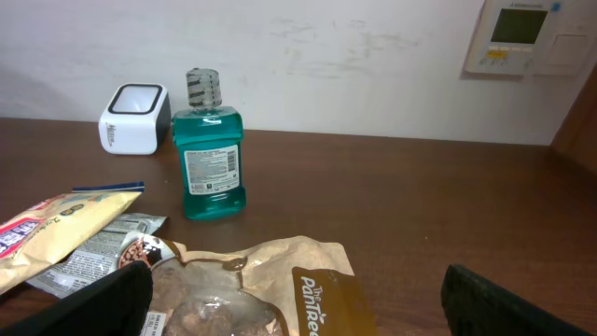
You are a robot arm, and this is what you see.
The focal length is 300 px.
**Question:** lateral delta fingertips to the barcode @ (230, 153)
**Answer:** The lateral offset of the barcode @ (230, 153) from the gripper fingertips is 3.0in left.

**Question:** how far is the snack packet @ (50, 229) off the gripper centerline, left or right?
**Answer:** I need to move sideways to line up with the snack packet @ (50, 229), and the move is 8.7in left.

**Question:** Should the end effector go left or right so it's aligned with the blue bottle @ (208, 133)?
**Answer:** In this image, the blue bottle @ (208, 133) sits on the gripper's left.

**Question:** Report the distance the blue bottle @ (208, 133) lies ahead of the fingertips along the gripper's heading.
**Answer:** In the gripper's forward direction, the gap from the tips to the blue bottle @ (208, 133) measures 9.2in.

**Question:** How far forward until the jaws are level with the barcode @ (230, 153)?
**Answer:** Along the tool axis, the barcode @ (230, 153) sits beyond the tool tip by 9.7in.

**Question:** Along the approach direction, how far is the snack packet @ (50, 229) past the fingertips?
**Answer:** In the pointing direction, the distance still to close between the jaws and the snack packet @ (50, 229) is 5.8in.

